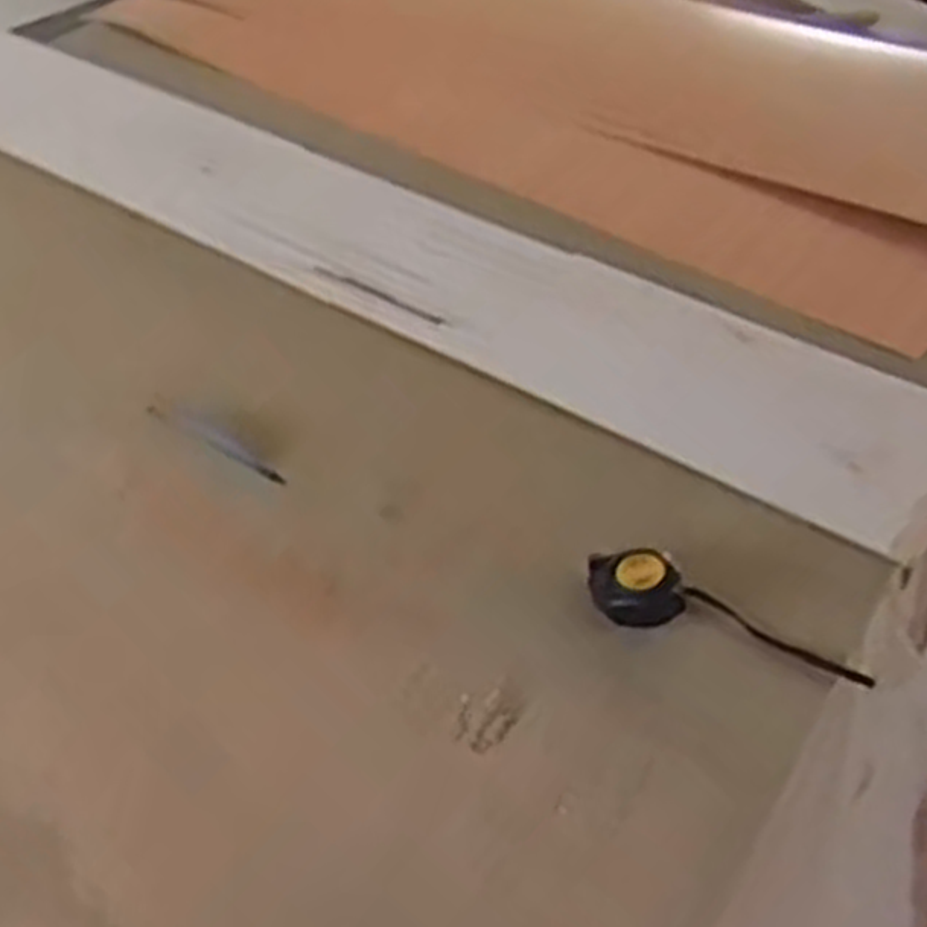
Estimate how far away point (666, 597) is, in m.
0.866
